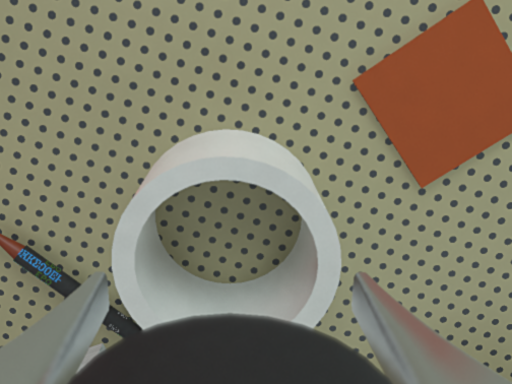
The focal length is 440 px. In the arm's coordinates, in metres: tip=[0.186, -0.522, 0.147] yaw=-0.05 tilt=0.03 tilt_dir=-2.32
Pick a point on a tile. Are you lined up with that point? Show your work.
Tile: at (444, 92)
Spot straight below the gripper: (232, 199)
Error right in the image ~ 0.098 m
Error up in the image ~ 0.055 m
Image right, in the arm's axes = (cos(yaw), sin(yaw)) = (cos(-0.05), sin(-0.05)) = (0.999, -0.050)
Image up, in the arm's axes = (-sin(yaw), cos(yaw)) = (0.050, 0.999)
Move = error right * image right + error up * image up = 0.098 * (0.999, -0.050) + 0.055 * (0.050, 0.999) = (0.101, 0.050) m
New position = tip + move = (0.186, -0.522) + (0.101, 0.050) = (0.287, -0.472) m
Distance to move = sqrt(0.101**2 + 0.050**2) = 0.113 m
Lined up (within 0.02 m)? 0.113 >= 0.02, so no
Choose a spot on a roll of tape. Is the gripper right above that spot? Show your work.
Roll of tape: at (189, 294)
Spot straight below the gripper: (232, 199)
Error right in the image ~ -0.022 m
Error up in the image ~ -0.043 m
Image right, in the arm's axes = (cos(yaw), sin(yaw)) = (cos(-0.05), sin(-0.05)) = (0.999, -0.050)
Image up, in the arm's axes = (-sin(yaw), cos(yaw)) = (0.050, 0.999)
Move = error right * image right + error up * image up = -0.022 * (0.999, -0.050) + (-0.043) * (0.050, 0.999) = (-0.024, -0.042) m
New position = tip + move = (0.186, -0.522) + (-0.024, -0.042) = (0.162, -0.564) m
Distance to move = sqrt((-0.024)**2 + (-0.042)**2) = 0.048 m
Lined up (within 0.02 m)? 0.048 >= 0.02, so no
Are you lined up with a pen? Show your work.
Pen: at (58, 279)
Spot straight below the gripper: (232, 199)
Error right in the image ~ -0.091 m
Error up in the image ~ -0.042 m
Image right, in the arm's axes = (cos(yaw), sin(yaw)) = (cos(-0.05), sin(-0.05)) = (0.999, -0.050)
Image up, in the arm's axes = (-sin(yaw), cos(yaw)) = (0.050, 0.999)
Move = error right * image right + error up * image up = -0.091 * (0.999, -0.050) + (-0.042) * (0.050, 0.999) = (-0.093, -0.037) m
New position = tip + move = (0.186, -0.522) + (-0.093, -0.037) = (0.093, -0.559) m
Distance to move = sqrt((-0.093)**2 + (-0.037)**2) = 0.100 m
Lined up (within 0.02 m)? 0.100 >= 0.02, so no
